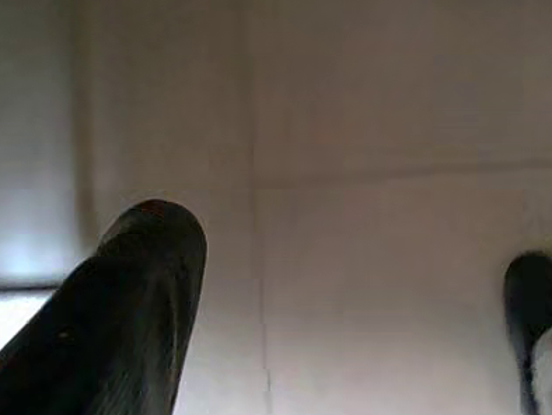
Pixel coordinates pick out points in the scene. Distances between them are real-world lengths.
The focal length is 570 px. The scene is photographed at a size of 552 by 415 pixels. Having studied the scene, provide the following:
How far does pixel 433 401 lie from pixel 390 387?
51mm

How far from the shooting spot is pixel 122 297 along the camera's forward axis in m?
0.07

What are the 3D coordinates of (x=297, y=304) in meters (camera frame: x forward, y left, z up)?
(0.661, -0.026, -0.112)

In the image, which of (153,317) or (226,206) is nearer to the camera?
(153,317)

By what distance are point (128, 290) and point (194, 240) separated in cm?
2.3

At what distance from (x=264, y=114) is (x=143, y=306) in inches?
23.56

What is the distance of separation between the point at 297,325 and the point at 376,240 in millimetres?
134

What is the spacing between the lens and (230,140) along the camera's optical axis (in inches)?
26.42

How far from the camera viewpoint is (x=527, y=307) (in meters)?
0.56

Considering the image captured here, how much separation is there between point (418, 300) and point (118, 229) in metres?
0.57

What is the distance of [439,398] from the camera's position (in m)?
0.62

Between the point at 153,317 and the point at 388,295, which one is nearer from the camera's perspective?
the point at 153,317

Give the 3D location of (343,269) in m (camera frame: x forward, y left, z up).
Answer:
(0.646, -0.078, -0.071)

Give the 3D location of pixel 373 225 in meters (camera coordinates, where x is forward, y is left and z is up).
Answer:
(0.635, -0.110, -0.020)

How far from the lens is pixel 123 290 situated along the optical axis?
7.4cm

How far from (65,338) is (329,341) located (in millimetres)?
605

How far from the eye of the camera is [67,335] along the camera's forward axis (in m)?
0.07

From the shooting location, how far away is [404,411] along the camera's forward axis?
2.071 feet

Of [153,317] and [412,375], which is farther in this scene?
[412,375]

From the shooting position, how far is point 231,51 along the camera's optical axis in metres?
0.68

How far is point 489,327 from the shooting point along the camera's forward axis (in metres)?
0.60
